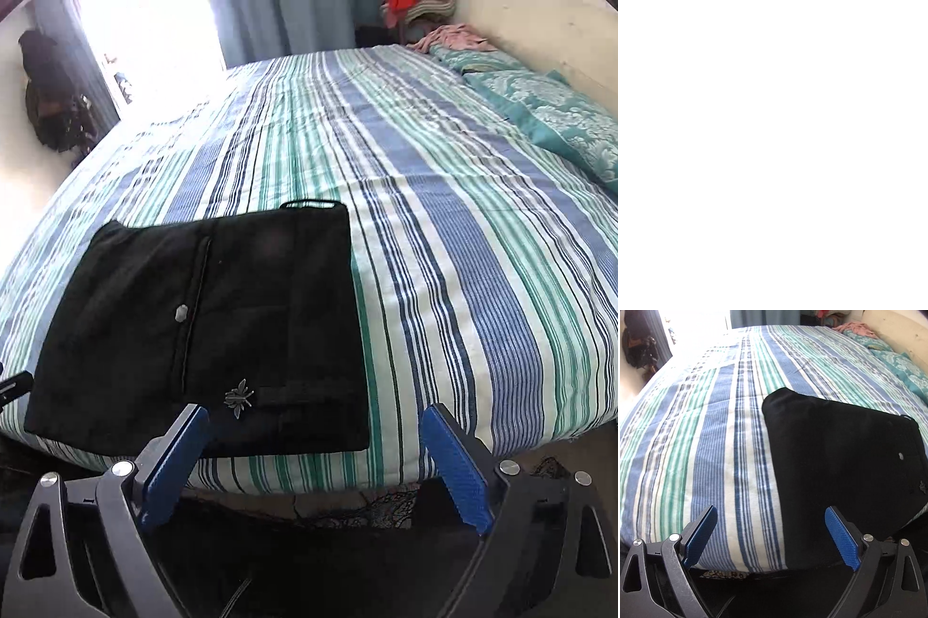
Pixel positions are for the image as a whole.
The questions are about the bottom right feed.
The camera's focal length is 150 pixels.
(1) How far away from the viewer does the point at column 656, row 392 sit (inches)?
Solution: 15.6in
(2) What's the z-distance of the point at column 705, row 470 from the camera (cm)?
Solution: 21.2cm
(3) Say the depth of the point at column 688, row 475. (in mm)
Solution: 211mm
